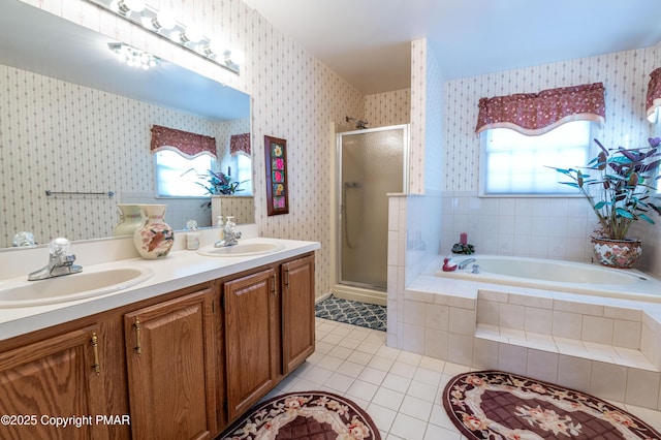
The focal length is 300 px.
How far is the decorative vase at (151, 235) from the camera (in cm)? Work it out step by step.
Edges: (153, 204), (153, 259)
True span ≈ 27.3 cm
Span in pixels = 259 − 204 = 55 px
Distance from the camera = focal length × true span ÷ span in pixels = 300 × 27.3 ÷ 55 = 148.9 cm
